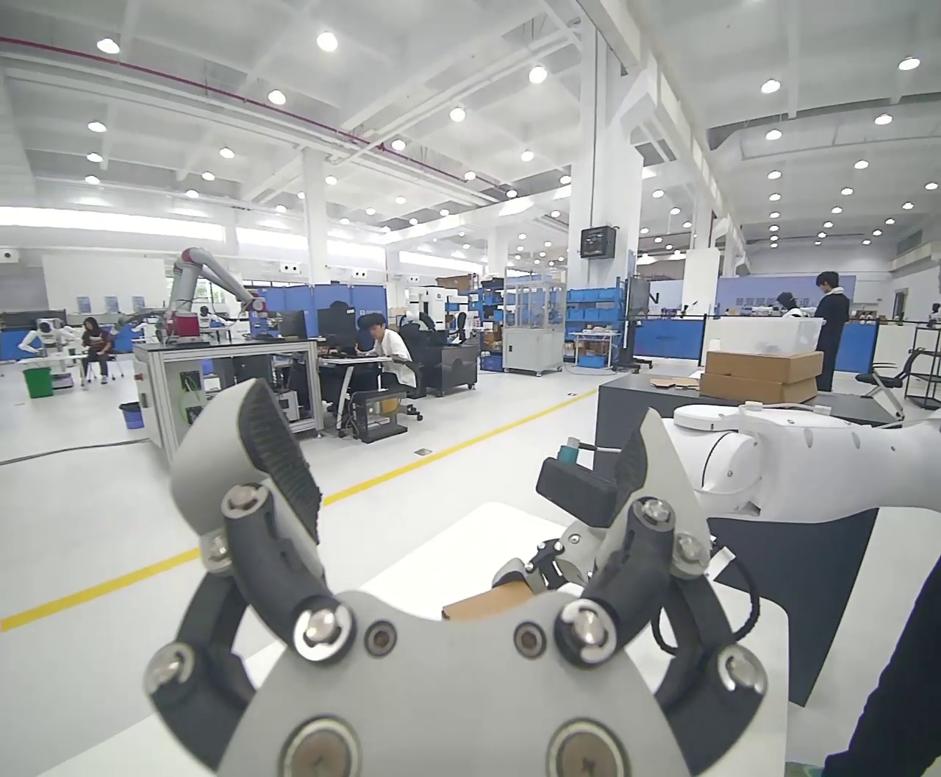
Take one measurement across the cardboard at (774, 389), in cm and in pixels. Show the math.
Real size ≈ 33.0 cm
Edge pixels: (700, 386), (817, 392)
Size in pixels = √((817 - 700)² + (392 - 386)²) = 117 px
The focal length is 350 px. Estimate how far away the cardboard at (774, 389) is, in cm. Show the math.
Depth = focal length × real size / size in pixels = 350 × 33.0 / 117 = 98.7 cm
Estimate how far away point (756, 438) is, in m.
0.32
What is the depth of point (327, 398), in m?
3.34
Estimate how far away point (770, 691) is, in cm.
39.5
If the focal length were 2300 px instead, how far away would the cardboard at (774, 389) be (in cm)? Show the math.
Depth = focal length × real size / size in pixels = 2300 × 33.0 / 117 = 648.7 cm
